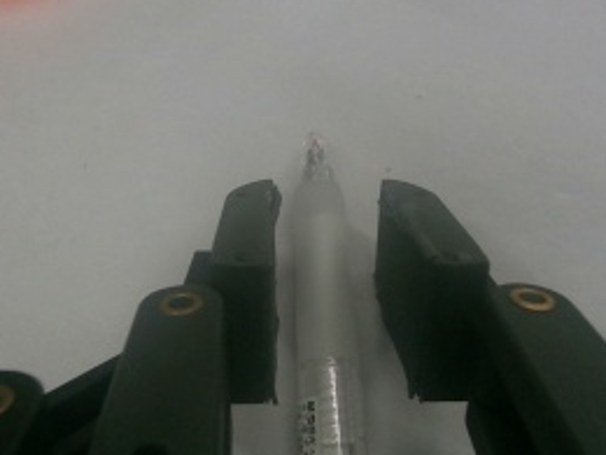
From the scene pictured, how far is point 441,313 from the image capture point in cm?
7.4

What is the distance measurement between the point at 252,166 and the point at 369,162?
0.093 feet

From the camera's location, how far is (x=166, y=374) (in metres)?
0.058

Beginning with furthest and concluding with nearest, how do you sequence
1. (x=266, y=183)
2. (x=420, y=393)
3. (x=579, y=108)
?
(x=579, y=108)
(x=266, y=183)
(x=420, y=393)

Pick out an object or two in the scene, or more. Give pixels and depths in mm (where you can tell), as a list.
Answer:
- clear pen (322, 299)
- white table (553, 87): 136 mm

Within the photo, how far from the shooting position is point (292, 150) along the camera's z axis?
0.125 m

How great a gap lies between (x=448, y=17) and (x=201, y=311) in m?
0.123

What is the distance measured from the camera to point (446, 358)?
0.250ft

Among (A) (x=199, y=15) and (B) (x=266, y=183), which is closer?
(B) (x=266, y=183)

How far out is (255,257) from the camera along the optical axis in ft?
0.246

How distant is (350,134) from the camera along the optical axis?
0.128 m

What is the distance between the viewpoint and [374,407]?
9.7 centimetres

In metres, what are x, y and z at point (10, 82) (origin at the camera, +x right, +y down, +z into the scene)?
(-0.079, -0.039, 0.135)

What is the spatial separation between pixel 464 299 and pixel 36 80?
125 millimetres

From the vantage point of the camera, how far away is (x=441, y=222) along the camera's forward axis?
83 millimetres

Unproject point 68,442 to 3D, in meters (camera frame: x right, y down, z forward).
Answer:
(-0.029, 0.027, 0.062)

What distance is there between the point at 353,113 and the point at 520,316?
0.253ft

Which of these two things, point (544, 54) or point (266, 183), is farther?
point (544, 54)
